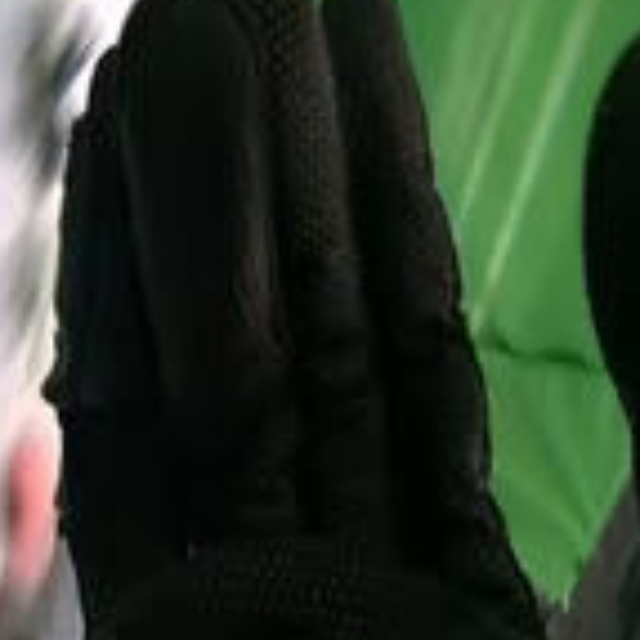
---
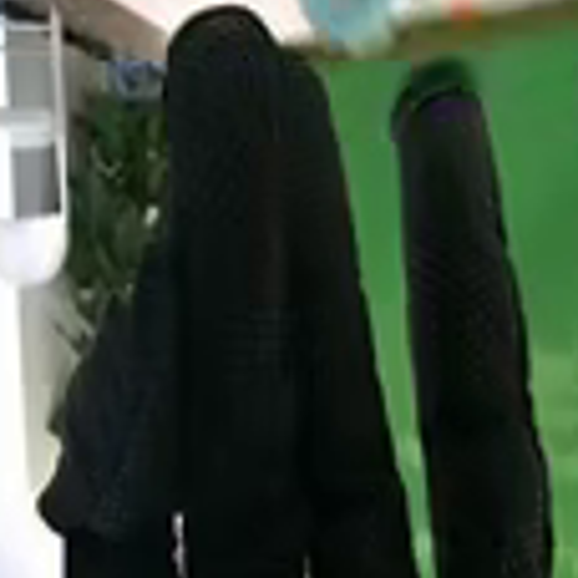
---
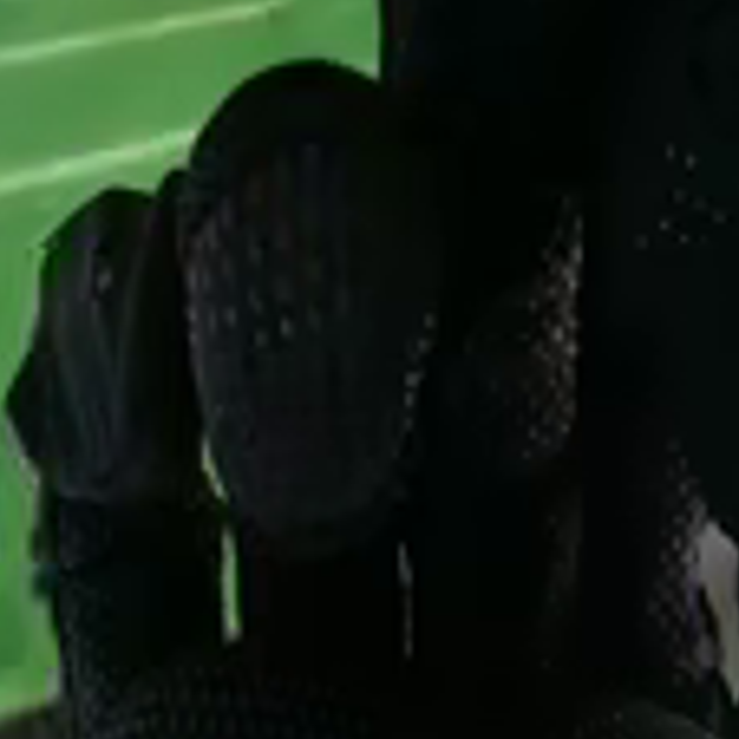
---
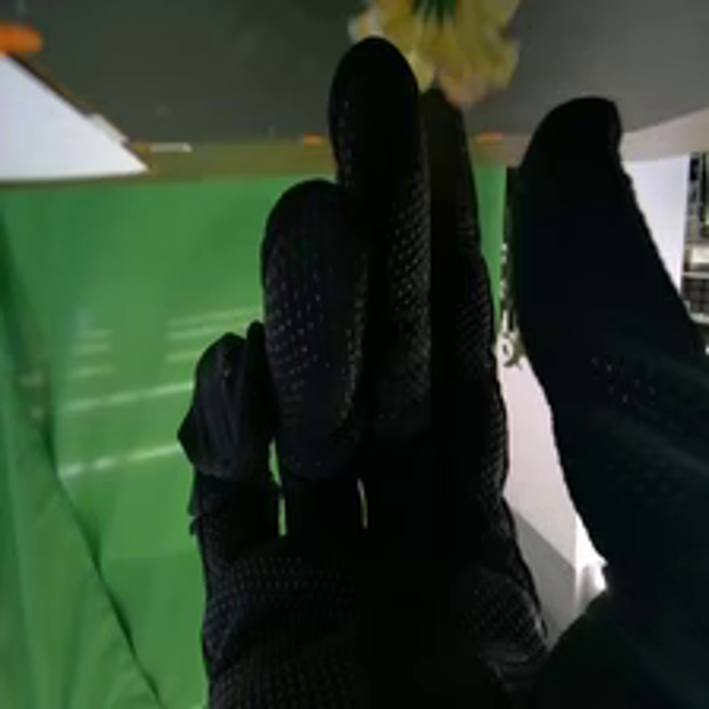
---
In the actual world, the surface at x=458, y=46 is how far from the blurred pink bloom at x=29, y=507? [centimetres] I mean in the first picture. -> approx. 113.2cm
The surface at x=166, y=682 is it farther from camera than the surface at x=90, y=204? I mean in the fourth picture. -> yes
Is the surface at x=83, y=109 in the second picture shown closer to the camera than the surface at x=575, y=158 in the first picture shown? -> no
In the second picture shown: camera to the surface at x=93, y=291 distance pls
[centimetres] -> approx. 275.6cm
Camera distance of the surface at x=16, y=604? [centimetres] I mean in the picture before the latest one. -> approx. 135.2cm
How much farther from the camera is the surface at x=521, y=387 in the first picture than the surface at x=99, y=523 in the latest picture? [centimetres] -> 25.6cm
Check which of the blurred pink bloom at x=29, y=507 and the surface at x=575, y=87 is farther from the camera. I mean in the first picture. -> the surface at x=575, y=87
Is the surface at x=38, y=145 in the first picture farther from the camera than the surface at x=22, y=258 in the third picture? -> no
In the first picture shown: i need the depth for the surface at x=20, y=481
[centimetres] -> approx. 27.6cm
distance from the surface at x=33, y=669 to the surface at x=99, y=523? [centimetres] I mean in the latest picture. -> approx. 29.9cm
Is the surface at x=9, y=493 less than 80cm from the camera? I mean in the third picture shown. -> no
